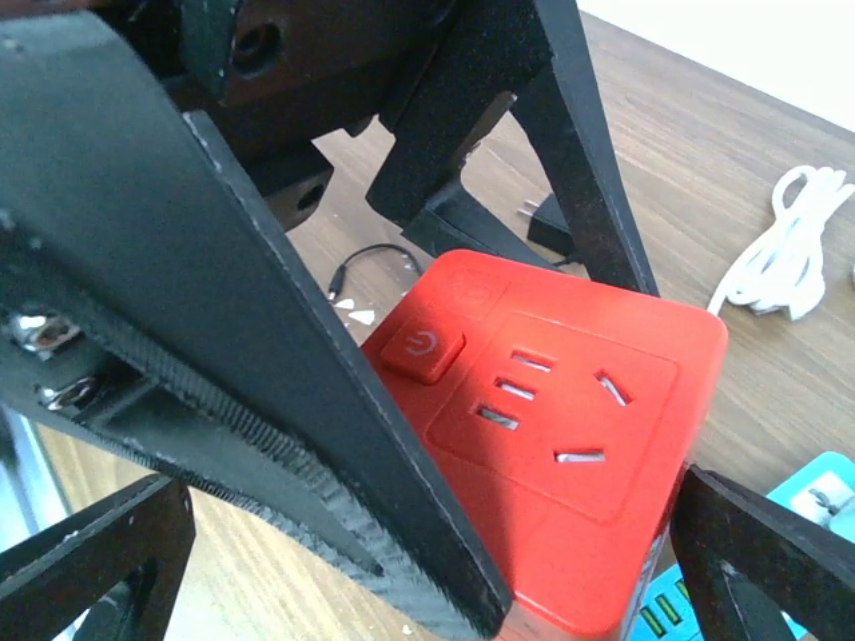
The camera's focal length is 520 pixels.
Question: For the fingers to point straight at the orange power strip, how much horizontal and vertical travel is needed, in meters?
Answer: 0.020 m to the right and 0.024 m up, then it's aligned.

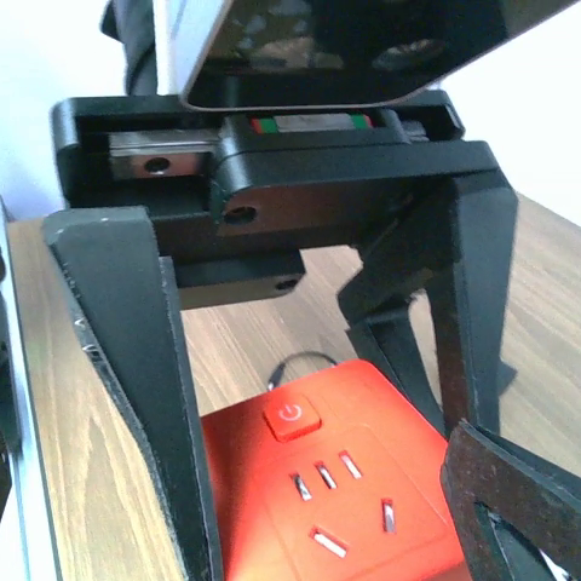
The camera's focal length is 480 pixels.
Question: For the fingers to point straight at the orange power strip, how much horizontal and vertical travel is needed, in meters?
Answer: 0.023 m to the right and 0.012 m down, then it's aligned.

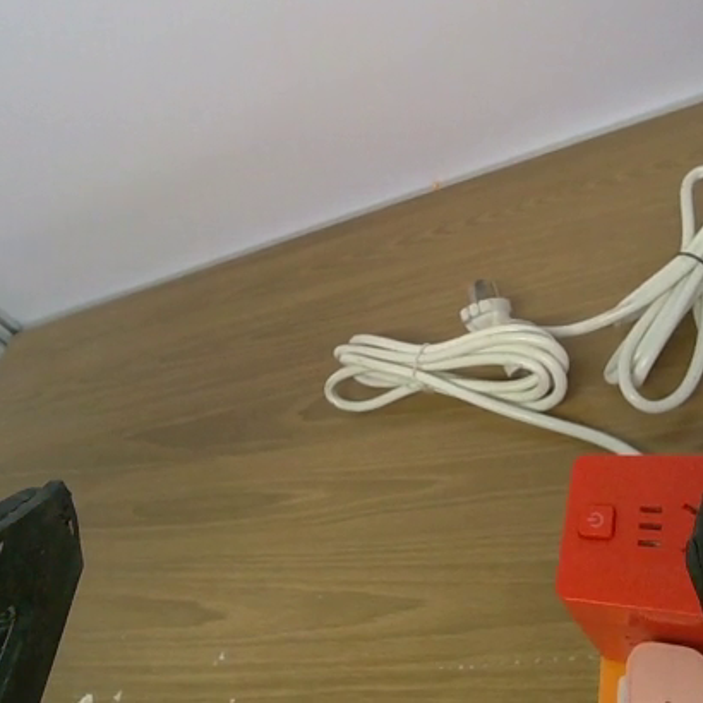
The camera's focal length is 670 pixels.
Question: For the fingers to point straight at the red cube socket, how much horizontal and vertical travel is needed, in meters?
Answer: 0.082 m to the right and 0.116 m down, then it's aligned.

